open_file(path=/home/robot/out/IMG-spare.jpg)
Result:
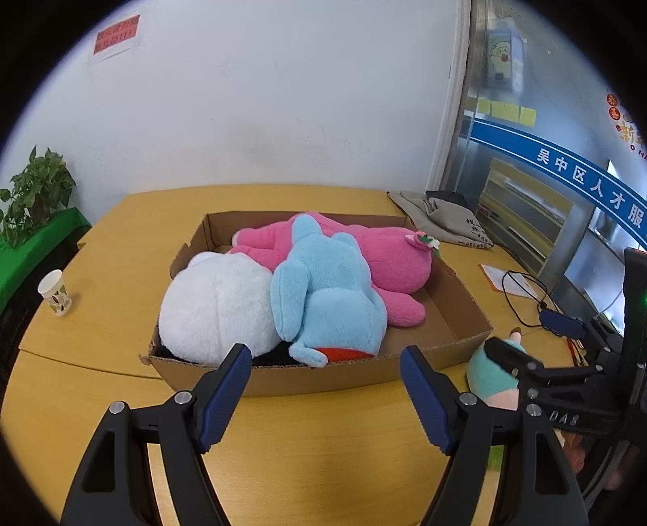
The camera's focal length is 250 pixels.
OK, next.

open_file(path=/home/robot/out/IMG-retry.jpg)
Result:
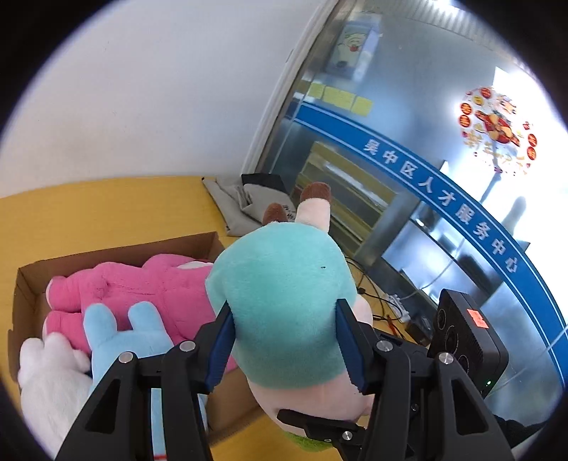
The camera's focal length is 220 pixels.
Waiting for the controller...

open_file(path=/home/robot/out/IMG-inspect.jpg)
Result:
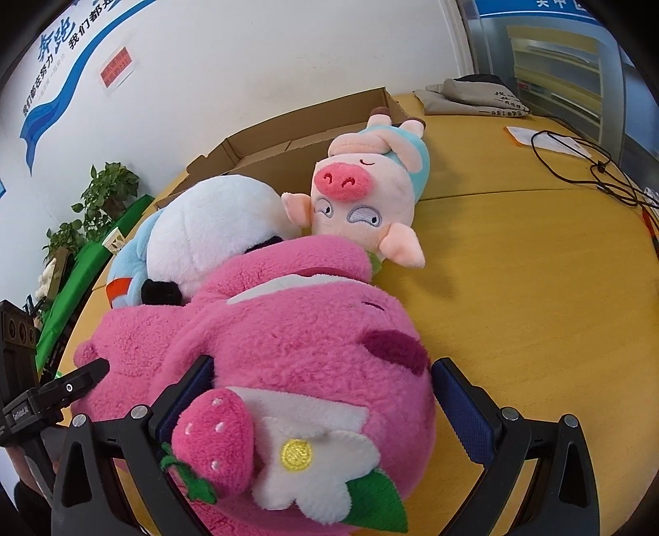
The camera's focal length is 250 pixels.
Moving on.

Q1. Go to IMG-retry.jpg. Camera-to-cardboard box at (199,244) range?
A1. about 435 millimeters

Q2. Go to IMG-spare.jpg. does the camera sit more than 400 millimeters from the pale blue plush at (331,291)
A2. no

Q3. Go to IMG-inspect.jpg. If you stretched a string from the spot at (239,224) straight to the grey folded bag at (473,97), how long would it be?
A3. about 656 millimeters

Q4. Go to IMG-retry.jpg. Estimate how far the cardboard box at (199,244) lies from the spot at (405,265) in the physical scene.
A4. about 635 millimeters

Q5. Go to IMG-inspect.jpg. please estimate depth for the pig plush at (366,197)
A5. about 168 millimeters

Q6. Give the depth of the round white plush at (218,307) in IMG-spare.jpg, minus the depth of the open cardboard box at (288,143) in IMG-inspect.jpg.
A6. -339 millimeters

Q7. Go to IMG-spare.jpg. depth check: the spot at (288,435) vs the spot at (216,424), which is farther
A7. the spot at (288,435)

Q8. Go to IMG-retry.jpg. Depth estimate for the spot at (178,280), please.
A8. about 292 millimeters

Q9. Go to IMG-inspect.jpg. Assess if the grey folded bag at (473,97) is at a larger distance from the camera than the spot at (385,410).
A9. yes

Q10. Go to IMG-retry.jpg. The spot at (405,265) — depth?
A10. about 659 millimeters

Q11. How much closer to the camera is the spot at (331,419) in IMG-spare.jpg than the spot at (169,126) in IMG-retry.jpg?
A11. 337 millimeters

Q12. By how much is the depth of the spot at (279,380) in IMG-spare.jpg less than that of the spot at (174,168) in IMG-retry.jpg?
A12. 486 millimeters

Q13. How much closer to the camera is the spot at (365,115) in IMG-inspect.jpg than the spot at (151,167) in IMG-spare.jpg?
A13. 204 millimeters

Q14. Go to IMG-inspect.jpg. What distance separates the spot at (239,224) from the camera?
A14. about 193 millimeters

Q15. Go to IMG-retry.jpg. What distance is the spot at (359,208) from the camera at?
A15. about 749 millimeters

